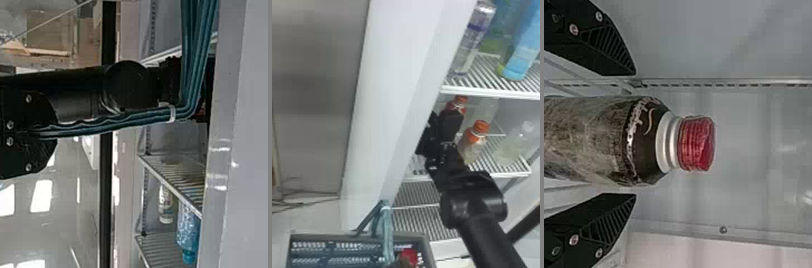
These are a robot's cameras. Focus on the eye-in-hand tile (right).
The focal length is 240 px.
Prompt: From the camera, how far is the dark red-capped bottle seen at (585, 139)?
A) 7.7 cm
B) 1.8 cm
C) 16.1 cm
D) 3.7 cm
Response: C

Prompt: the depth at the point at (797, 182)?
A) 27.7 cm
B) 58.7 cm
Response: A

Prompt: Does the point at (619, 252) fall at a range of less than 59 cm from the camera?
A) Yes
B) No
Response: A

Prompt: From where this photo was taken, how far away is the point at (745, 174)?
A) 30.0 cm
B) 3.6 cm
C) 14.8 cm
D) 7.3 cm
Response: A

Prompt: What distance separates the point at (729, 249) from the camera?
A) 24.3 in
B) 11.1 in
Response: B

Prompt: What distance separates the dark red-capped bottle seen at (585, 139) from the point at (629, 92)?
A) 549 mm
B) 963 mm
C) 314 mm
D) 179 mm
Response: D

